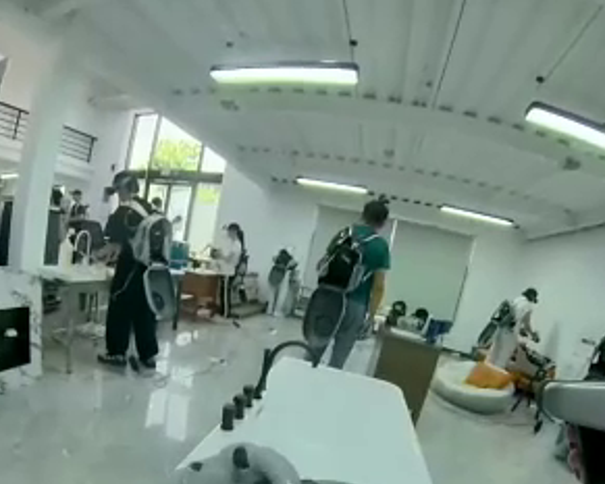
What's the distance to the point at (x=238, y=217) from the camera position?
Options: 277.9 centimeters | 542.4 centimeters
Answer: 542.4 centimeters
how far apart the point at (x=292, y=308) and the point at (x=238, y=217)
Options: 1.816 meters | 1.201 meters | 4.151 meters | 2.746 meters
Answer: 1.816 meters
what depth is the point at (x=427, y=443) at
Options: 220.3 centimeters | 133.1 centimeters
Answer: 220.3 centimeters
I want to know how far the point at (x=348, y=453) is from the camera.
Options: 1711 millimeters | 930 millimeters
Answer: 930 millimeters
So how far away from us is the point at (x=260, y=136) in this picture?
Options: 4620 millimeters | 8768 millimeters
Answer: 4620 millimeters
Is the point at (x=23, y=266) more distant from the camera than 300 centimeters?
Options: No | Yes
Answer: No
